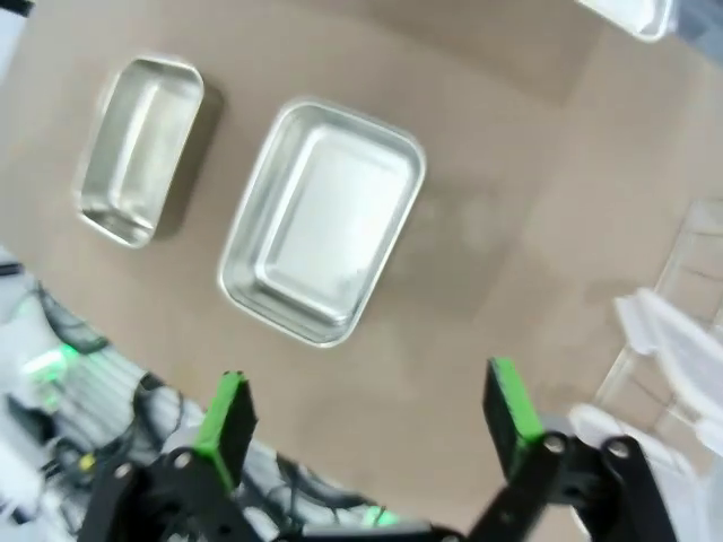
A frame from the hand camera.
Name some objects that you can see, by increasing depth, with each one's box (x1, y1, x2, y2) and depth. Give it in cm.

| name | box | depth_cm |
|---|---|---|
| white plastic lid | [616, 289, 723, 421] | 23.0 |
| white wire rack | [593, 199, 723, 467] | 33.4 |
| rectangular metal tray | [219, 99, 426, 347] | 36.6 |
| small metal loaf pan | [77, 56, 221, 248] | 39.2 |

